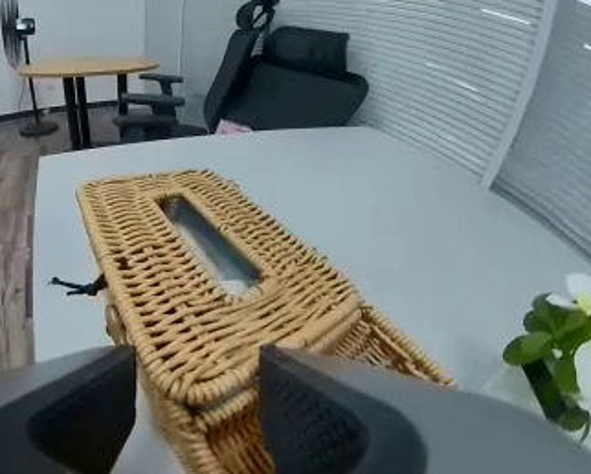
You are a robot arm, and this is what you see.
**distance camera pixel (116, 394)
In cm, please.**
6.9 cm.

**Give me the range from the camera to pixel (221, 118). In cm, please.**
104.9 cm.

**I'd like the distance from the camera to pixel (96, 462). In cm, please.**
5.8 cm.

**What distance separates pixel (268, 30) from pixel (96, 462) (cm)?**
145.2 cm.

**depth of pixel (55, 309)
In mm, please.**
179 mm.

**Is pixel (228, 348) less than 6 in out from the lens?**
Yes.

